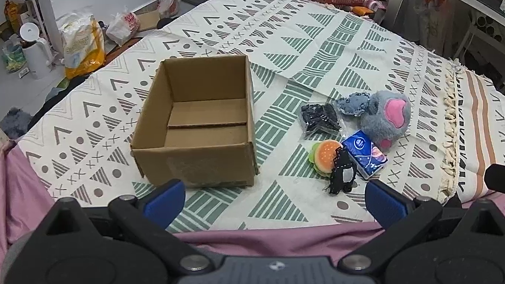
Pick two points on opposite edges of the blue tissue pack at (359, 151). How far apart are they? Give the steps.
True size ≈ 7.5 cm
Opposite edges: (346, 137), (378, 171)
Size in the image = sqrt((378 - 346)^2 + (171 - 137)^2) = 47 px
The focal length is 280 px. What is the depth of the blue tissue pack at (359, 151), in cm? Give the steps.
Depth = focal length * true size / size in the image = 280 * 7.5 / 47 = 44.7 cm
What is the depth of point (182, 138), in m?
0.443
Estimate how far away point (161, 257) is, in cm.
6.1
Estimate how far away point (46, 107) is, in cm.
86.4
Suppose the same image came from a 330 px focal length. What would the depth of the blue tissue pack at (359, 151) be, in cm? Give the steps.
Depth = focal length * true size / size in the image = 330 * 7.5 / 47 = 52.7 cm
